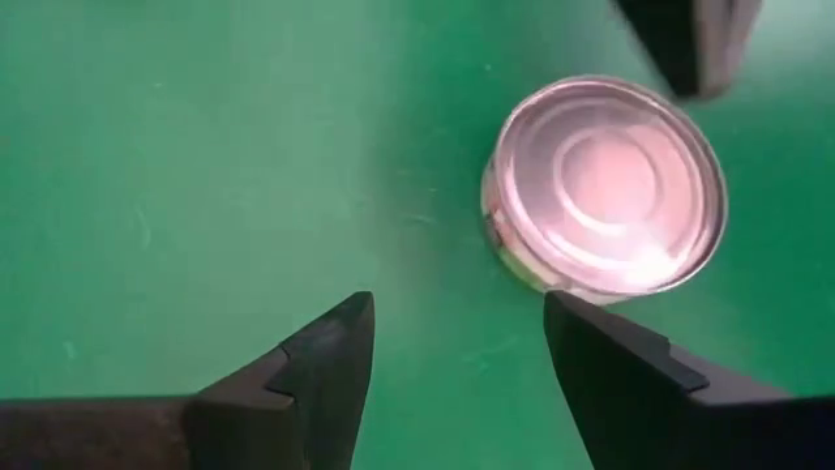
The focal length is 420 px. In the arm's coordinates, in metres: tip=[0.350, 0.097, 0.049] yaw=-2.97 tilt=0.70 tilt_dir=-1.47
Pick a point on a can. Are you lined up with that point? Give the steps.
Can: pixel (607, 201)
Going straight down, the gripper lands at: (444, 334)
Error right in the image ≈ 0.056 m
Error up in the image ≈ 0.044 m
Image right, in the arm's axes = (cos(yaw), sin(yaw)) = (cos(-2.97), sin(-2.97)) = (-0.985, -0.171)
Image up, in the arm's axes = (-sin(yaw), cos(yaw)) = (0.171, -0.985)
Move = error right × image right + error up × image up = 0.056 × (-0.985, -0.171) + 0.044 × (0.171, -0.985) = (-0.048, -0.053) m
Target = tip + move = (0.350, 0.097) + (-0.048, -0.053) = (0.302, 0.044) m
Length of the move = √((-0.048)² + (-0.053)²) = 0.072 m
Lined up (within 0.02 m)? 0.072 ≥ 0.02, so no
